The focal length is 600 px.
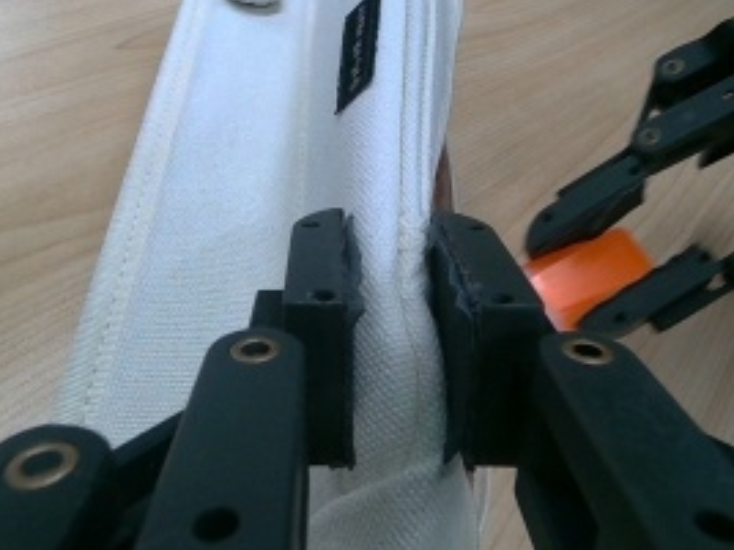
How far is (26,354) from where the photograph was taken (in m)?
0.160

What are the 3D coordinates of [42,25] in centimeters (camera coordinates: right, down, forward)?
(-12.6, -9.7, 22.6)

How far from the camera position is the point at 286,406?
0.066 m

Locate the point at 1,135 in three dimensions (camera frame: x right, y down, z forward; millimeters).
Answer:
(-123, -47, 195)

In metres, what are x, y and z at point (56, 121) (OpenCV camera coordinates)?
(-0.109, -0.054, 0.204)

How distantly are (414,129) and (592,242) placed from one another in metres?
0.080

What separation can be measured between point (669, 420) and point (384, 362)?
4.5 cm

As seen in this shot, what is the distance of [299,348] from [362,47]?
0.380 feet

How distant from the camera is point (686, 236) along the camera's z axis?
10.79 inches

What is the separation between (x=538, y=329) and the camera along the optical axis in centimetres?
8.4

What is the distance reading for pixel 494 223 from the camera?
0.242 m

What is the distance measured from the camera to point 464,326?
8.8 cm

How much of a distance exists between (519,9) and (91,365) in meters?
0.301

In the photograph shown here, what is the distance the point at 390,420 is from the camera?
0.097 meters

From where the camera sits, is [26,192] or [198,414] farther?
[26,192]

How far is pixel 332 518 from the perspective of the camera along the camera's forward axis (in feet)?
0.327

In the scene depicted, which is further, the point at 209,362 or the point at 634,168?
the point at 634,168

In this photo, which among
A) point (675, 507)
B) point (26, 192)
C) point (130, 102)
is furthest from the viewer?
point (130, 102)

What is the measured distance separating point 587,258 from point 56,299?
15.9 cm

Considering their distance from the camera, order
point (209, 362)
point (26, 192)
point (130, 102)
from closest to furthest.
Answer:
point (209, 362)
point (26, 192)
point (130, 102)

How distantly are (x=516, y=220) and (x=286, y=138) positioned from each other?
0.100 m

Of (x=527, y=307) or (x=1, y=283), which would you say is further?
(x=1, y=283)

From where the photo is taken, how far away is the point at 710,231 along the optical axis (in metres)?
0.282
